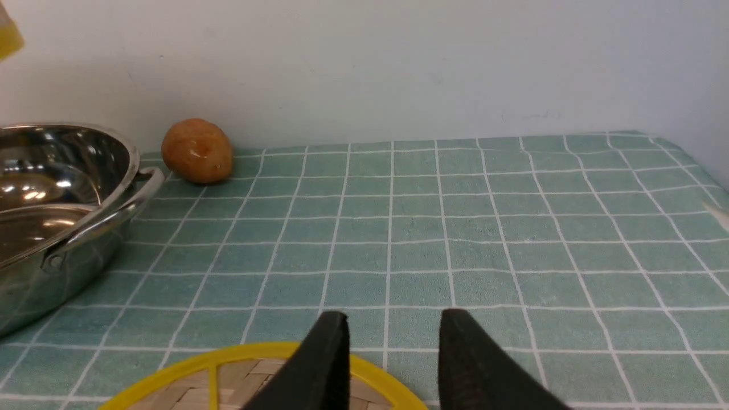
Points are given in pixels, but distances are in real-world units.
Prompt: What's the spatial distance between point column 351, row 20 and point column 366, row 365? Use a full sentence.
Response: From point column 351, row 20 to point column 366, row 365 it is 34.7 centimeters.

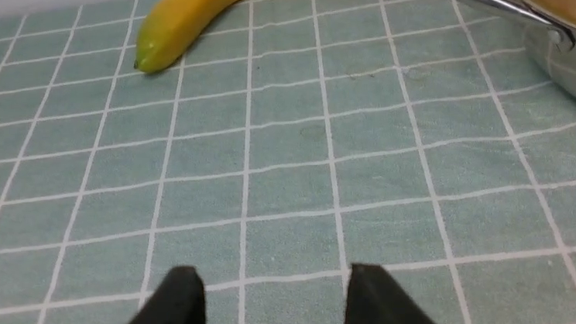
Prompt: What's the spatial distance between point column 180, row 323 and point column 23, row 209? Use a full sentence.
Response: From point column 180, row 323 to point column 23, row 209 it is 31.1 centimeters.

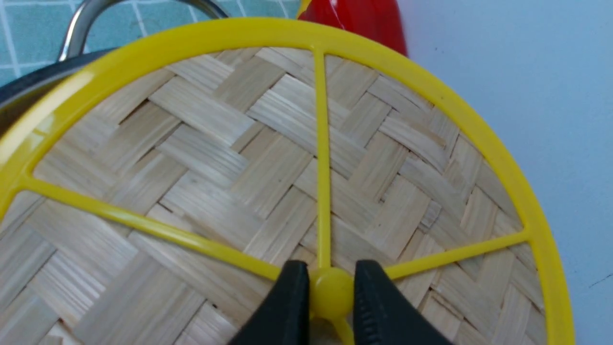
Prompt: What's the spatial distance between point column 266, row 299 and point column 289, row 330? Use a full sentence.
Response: From point column 266, row 299 to point column 289, row 330 it is 1.4 centimeters.

